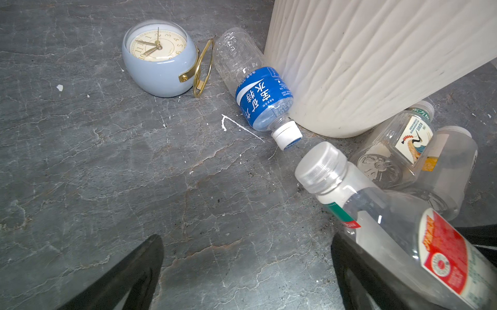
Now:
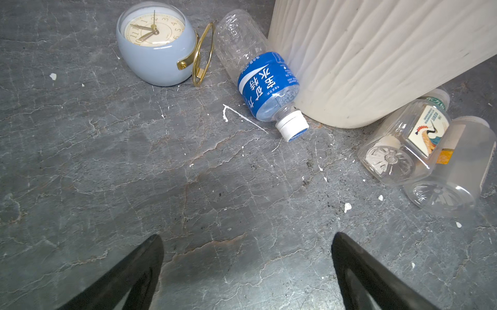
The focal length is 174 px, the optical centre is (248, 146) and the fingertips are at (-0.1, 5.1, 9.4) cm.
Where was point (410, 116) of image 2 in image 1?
[397, 126]
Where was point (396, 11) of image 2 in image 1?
[378, 36]
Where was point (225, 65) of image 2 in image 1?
[223, 77]
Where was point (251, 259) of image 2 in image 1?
[248, 263]
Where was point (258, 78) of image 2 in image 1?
[254, 91]
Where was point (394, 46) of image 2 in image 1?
[378, 65]
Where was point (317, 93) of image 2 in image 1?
[310, 105]
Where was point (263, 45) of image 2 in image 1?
[259, 60]
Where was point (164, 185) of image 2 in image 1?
[165, 192]
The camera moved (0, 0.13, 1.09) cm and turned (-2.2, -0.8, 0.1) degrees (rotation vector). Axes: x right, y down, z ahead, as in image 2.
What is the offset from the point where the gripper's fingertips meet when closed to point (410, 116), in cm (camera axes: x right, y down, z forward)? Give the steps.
Same point in image 1: (397, 126)
Lens distortion: small
Without the rotation = (397, 126) rotated by (2.2, 0.8, -0.1) degrees = (402, 119)
Disparity in x = 402 − 410 = -8 px, too small to triangulate
Depth by eye ≈ 20.5 cm
Right of the camera ≈ 19.1 cm
Down from the camera ≈ -3.3 cm
Offset = (right, down, depth) − fingertips = (19.1, -3.3, 20.5) − (-0.1, 5.1, 9.4) = (19.2, -8.4, 11.1) cm
Would closing now pinch that exact spot? no
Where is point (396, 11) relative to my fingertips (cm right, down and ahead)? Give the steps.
Same point in image 1: (378, 36)
Lens distortion: small
Without the rotation = (378, 36) rotated by (2.2, 0.8, -0.1) degrees = (385, 25)
Disparity in y = 25 − 11 = 14 px
Pixels from centre = 25 − 146 = -121 px
Depth = (focal length × move down − pixels from centre × move ahead) ÷ disparity = (174 × 0.13 − (-121) × 1.09) ÷ 14 = (22.62 − (-131.89)) ÷ 14 = 154.51 ÷ 14 = 11.0 cm
Right of the camera ≈ 9.4 cm
Down from the camera ≈ -8.0 cm
Offset = (right, down, depth) − fingertips = (9.4, -8.0, 11.0) − (-0.1, 5.1, 9.4) = (9.5, -13.1, 1.6) cm
Would closing now pinch that exact spot? no
